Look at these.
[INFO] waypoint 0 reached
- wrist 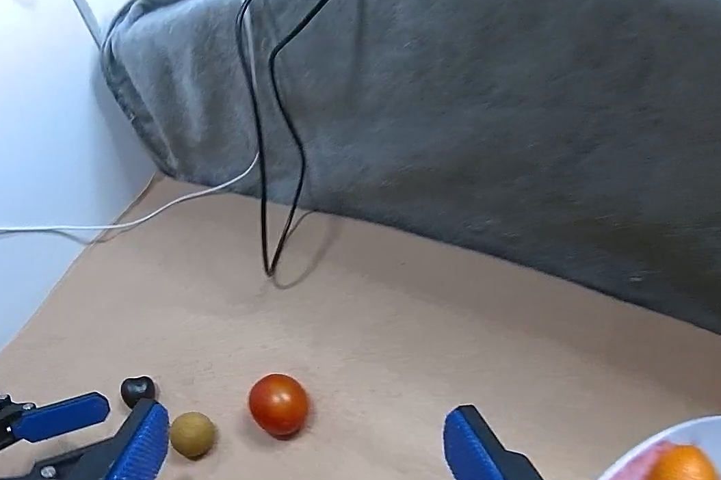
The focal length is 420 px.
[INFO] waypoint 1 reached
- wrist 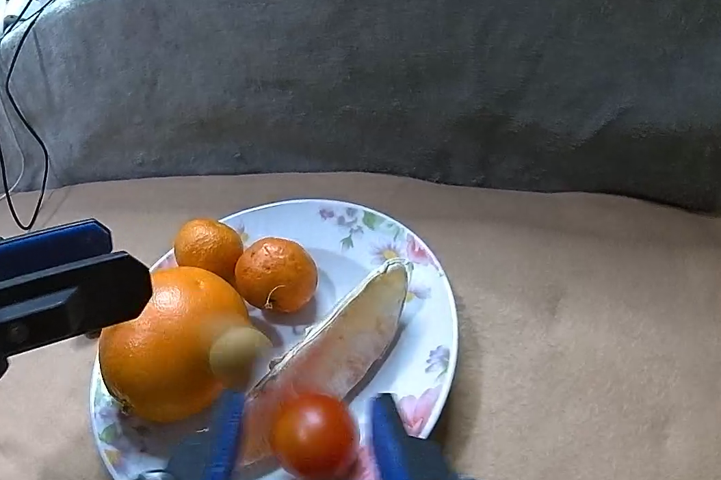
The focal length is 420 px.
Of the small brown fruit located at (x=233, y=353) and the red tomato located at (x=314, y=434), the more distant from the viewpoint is the small brown fruit.
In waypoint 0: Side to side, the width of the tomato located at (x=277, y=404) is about 34 millimeters.
